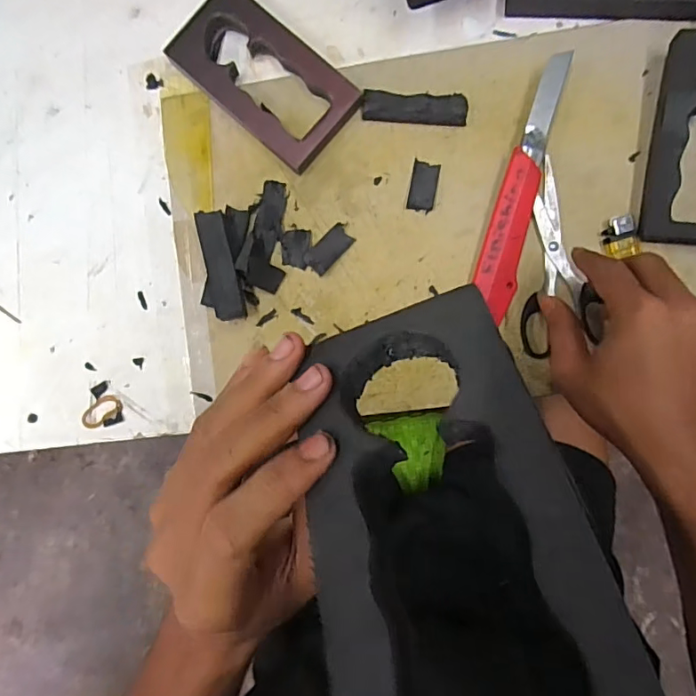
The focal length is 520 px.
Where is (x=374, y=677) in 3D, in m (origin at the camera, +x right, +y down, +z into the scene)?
(0.007, 0.091, 0.141)

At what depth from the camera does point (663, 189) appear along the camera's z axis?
392 millimetres

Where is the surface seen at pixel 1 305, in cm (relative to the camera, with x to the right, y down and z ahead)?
(-30.4, -3.7, 44.5)

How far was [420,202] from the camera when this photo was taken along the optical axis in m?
0.412

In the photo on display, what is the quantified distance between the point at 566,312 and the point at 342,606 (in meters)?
0.255

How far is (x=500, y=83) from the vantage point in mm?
415

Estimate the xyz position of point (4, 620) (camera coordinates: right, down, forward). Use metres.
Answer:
(-0.816, 0.646, 1.198)

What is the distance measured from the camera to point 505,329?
0.410 metres

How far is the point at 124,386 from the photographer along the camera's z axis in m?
0.438

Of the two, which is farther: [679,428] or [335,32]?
[335,32]

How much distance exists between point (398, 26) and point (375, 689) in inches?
18.02

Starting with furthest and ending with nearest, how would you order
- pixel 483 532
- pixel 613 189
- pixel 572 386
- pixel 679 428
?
1. pixel 613 189
2. pixel 572 386
3. pixel 679 428
4. pixel 483 532

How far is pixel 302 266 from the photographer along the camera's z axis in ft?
1.379

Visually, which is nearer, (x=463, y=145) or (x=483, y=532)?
(x=483, y=532)

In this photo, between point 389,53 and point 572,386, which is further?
point 389,53

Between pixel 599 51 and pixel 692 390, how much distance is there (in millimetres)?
289

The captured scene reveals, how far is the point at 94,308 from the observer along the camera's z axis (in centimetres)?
44.3

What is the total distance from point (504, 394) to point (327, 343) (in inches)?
2.78

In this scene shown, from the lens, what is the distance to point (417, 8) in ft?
1.400

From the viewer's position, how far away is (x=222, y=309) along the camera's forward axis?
1.292 ft

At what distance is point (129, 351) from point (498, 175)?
0.337 m

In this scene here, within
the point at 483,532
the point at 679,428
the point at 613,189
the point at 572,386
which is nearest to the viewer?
the point at 483,532

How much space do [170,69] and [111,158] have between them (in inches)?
3.56
